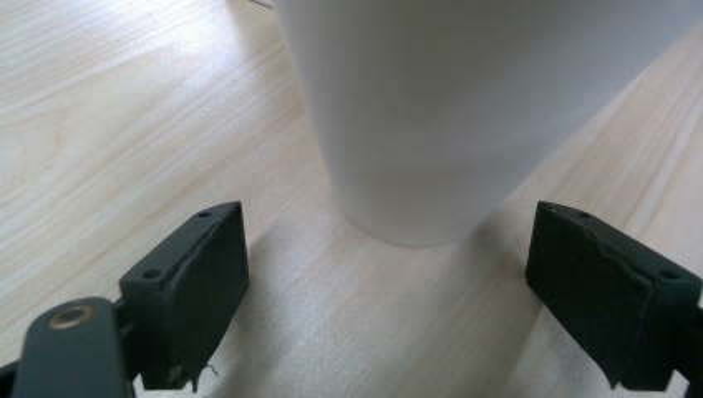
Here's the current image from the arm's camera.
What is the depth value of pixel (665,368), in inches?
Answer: 2.5 inches
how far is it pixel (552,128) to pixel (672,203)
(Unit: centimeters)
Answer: 9.6 centimeters
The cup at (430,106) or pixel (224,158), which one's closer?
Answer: The cup at (430,106)
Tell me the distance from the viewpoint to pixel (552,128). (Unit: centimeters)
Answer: 6.0 centimeters
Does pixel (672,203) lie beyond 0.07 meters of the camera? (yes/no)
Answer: Yes
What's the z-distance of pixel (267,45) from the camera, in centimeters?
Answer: 15.6 centimeters
